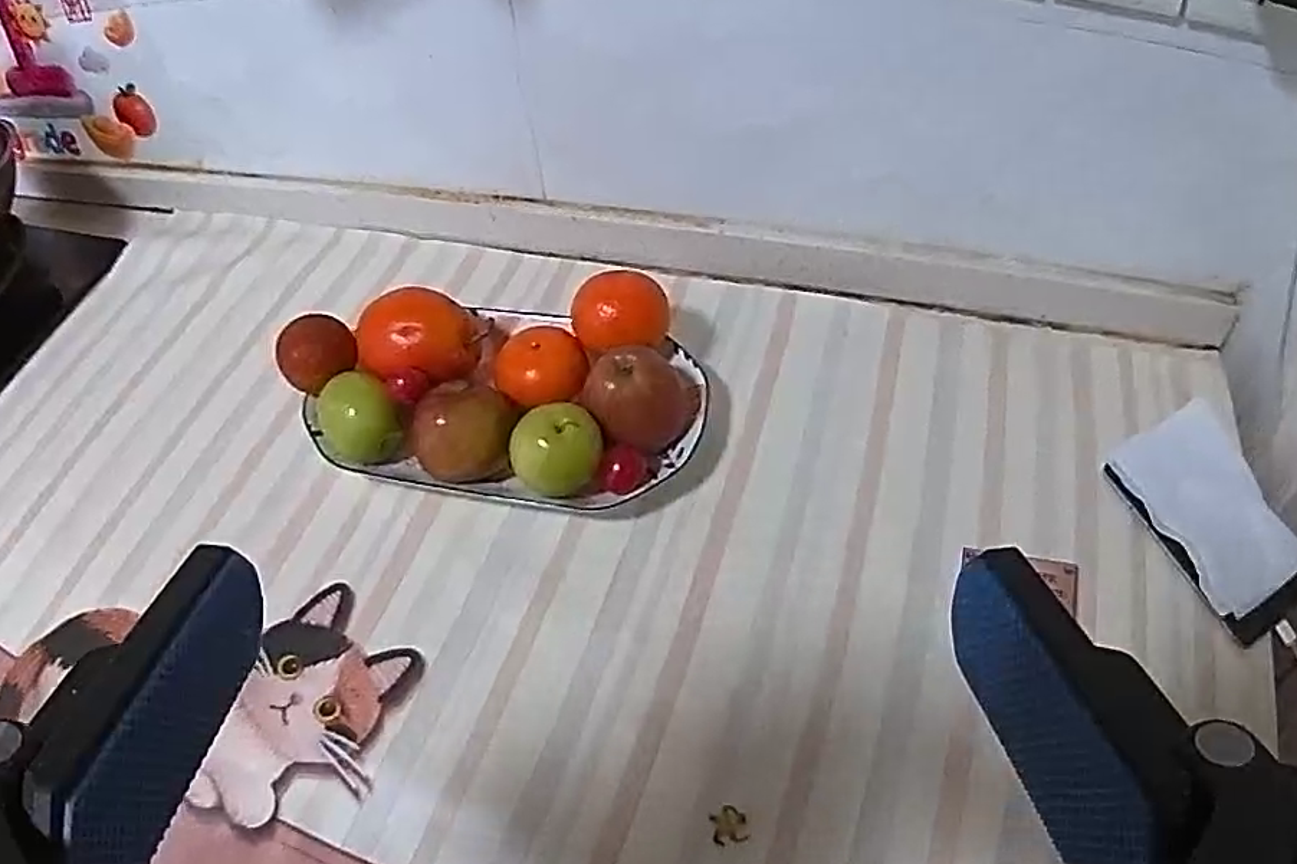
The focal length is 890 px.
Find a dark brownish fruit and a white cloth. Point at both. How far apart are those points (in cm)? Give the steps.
Dark brownish fruit: pixel (462, 423), depth ≈ 51.4 cm
White cloth: pixel (1181, 469), depth ≈ 46.9 cm
Difference across the image ≈ 44.7 cm
Depth difference = 51.4 − 46.9 = 4.5 cm
Total distance = √(difference across the image² + depth difference²) = √(44.7² + 4.5²) = 44.9 cm
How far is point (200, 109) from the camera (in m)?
0.76
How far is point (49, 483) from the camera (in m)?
0.58
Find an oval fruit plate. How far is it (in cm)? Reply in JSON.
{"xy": [677, 456], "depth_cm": 52.9}
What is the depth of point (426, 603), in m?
0.49
